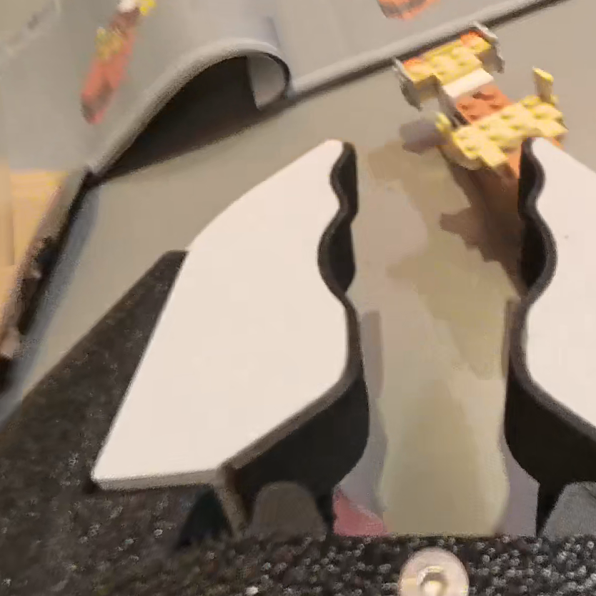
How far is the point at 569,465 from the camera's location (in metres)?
0.068

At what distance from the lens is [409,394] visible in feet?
0.599

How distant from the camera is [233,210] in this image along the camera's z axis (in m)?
0.106

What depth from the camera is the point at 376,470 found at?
0.178 meters

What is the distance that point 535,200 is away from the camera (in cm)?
9.5

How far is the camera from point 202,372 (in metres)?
0.080

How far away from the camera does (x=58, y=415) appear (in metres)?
0.079

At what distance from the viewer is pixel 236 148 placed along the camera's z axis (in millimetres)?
252

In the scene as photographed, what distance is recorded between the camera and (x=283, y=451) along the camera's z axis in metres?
0.072
